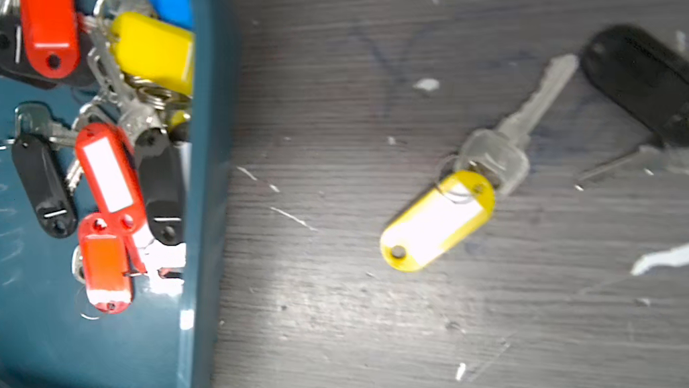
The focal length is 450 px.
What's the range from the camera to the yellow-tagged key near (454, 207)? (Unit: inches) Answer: 6.9 in.
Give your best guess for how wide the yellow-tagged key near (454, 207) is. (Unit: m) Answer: 0.022 m.
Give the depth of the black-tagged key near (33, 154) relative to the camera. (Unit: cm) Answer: 20.4 cm.
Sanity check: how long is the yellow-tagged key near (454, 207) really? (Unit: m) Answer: 0.050 m.
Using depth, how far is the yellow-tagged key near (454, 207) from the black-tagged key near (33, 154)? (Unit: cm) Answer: 18.4 cm.
